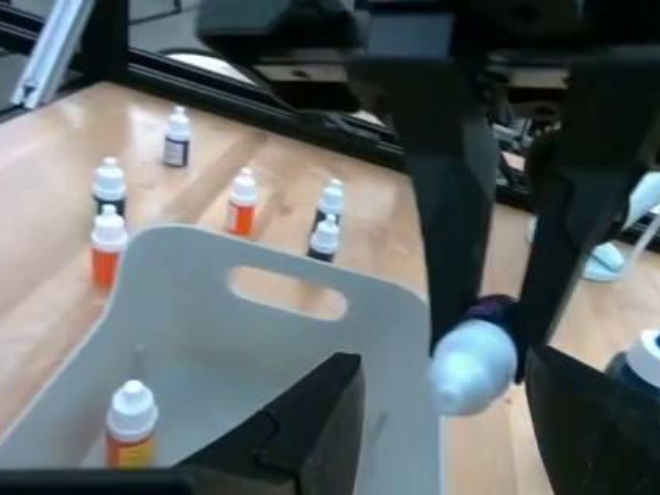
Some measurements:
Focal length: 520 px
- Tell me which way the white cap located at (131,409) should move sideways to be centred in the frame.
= right
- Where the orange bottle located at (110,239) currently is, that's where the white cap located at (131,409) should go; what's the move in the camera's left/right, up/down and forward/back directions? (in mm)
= left 57, up 72, forward 87
